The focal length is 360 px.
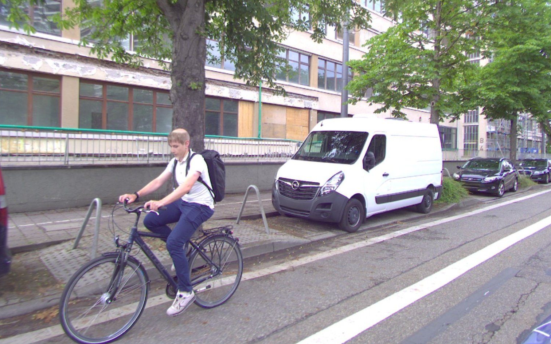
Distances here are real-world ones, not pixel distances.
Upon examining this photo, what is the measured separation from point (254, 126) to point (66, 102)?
37.7ft

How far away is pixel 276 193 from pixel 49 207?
16.9ft

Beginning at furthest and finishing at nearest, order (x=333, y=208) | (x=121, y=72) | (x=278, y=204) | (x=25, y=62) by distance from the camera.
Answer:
(x=121, y=72) > (x=25, y=62) > (x=278, y=204) > (x=333, y=208)

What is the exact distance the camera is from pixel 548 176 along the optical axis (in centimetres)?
2125

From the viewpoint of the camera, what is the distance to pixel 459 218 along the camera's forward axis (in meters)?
9.23

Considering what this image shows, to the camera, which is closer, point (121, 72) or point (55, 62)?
point (55, 62)

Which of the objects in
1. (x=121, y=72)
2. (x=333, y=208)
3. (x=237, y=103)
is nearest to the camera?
(x=333, y=208)

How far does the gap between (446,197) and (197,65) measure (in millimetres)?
9418

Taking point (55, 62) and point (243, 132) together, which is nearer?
point (55, 62)

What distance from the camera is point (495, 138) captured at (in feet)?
158

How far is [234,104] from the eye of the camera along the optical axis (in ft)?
80.0

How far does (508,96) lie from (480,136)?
3216 centimetres

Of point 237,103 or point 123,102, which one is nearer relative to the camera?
point 123,102

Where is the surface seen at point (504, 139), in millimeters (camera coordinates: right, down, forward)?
(31368, -4399, 51460)

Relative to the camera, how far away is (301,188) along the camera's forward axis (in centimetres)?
765

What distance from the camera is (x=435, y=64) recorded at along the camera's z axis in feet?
40.0

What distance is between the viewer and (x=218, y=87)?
21.7 m

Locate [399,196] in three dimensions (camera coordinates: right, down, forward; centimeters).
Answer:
(293, 55, 884)

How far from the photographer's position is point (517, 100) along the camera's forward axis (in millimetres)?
17853

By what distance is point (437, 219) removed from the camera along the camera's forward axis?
9.14 m

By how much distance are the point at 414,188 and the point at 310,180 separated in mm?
3324

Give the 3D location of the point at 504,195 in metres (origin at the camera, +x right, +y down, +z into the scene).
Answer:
(9.01, 0.86, 14.88)

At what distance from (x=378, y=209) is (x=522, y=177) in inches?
573
